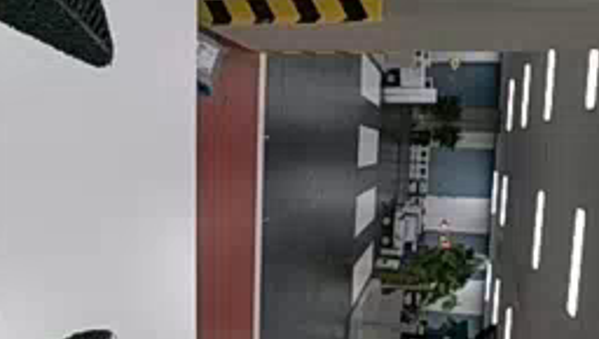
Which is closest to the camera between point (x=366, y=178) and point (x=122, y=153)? Point (x=122, y=153)
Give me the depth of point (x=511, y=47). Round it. 247 centimetres
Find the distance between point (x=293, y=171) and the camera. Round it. 391 centimetres
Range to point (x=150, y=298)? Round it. 46 centimetres
